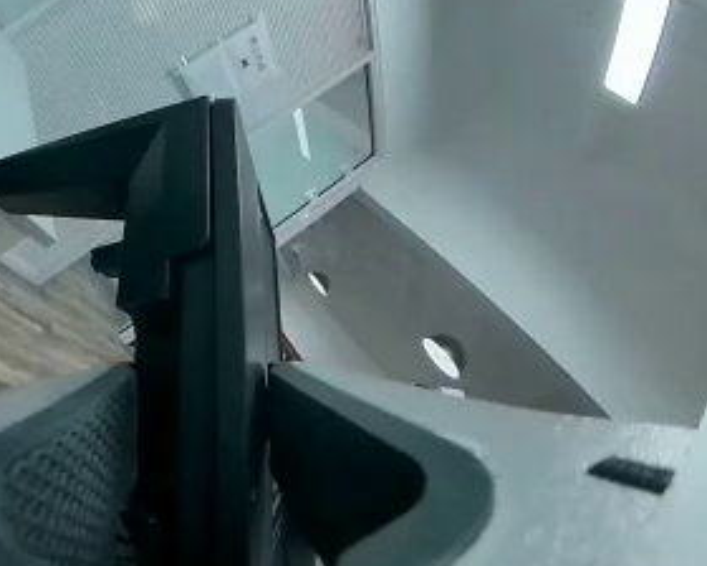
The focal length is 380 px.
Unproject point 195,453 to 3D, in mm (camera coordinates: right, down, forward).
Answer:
(-38, 47, 95)

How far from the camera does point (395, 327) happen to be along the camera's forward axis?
462.1 centimetres

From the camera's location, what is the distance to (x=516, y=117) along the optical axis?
8.489ft

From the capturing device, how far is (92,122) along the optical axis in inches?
46.40

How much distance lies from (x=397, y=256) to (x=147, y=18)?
330.8 cm

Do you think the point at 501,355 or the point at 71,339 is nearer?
the point at 71,339

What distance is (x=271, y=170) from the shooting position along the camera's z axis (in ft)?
7.38

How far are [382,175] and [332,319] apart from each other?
92.52 inches

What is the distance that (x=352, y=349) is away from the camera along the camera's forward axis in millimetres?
4808

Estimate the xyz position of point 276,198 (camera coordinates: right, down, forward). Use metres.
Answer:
(-0.490, -0.554, 2.487)

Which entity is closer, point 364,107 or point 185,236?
point 185,236

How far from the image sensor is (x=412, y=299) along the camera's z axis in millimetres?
4268

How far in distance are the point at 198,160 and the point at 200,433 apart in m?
0.08

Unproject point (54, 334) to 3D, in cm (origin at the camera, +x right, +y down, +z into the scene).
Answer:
(-139.8, 33.8, 150.4)

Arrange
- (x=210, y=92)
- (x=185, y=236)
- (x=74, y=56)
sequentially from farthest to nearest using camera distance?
1. (x=210, y=92)
2. (x=74, y=56)
3. (x=185, y=236)

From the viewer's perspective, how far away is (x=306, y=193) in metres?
2.69

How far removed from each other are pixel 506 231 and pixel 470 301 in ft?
1.85

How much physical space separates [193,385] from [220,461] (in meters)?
0.02

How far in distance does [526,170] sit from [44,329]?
3.25m

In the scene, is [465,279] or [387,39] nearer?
[387,39]

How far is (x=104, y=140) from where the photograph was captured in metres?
0.11

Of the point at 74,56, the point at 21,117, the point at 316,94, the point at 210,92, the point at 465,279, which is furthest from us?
the point at 465,279

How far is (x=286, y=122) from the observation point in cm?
203.5
